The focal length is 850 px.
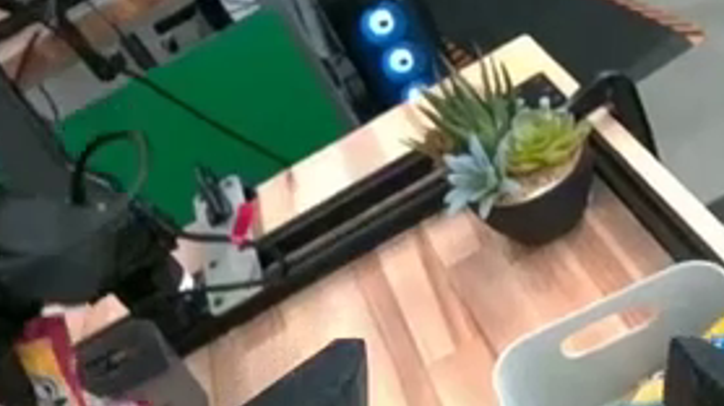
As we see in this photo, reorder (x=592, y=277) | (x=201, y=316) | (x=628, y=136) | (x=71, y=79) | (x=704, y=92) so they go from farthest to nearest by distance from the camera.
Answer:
(x=704, y=92), (x=71, y=79), (x=201, y=316), (x=628, y=136), (x=592, y=277)

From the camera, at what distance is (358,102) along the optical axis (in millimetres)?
2070

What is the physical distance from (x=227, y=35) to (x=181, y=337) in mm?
1064

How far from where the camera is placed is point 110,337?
0.717m

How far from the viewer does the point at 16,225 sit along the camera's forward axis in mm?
457

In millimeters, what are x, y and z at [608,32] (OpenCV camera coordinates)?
(709, -489, 2396)

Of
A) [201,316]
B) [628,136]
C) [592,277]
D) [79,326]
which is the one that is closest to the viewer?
[592,277]

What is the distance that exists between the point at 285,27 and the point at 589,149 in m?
1.172

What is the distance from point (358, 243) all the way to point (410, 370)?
0.503 ft

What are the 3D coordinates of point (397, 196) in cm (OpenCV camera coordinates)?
(3.2, -0.5, 74.3)

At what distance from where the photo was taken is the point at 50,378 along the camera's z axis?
1.640ft

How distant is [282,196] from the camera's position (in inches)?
33.92

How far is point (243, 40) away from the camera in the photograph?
5.573ft

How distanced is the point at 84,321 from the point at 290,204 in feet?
0.767

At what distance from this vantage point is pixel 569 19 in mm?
2545

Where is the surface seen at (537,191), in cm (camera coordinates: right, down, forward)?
(12.3, -0.8, 58.3)

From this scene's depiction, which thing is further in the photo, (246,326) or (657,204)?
(246,326)

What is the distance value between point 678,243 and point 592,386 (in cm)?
12.7

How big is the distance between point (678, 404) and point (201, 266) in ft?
2.329

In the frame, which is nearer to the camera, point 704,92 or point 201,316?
point 201,316

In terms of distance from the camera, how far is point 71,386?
1.673 ft

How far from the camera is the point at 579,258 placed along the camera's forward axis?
60.2 centimetres

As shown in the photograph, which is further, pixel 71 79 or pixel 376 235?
pixel 71 79
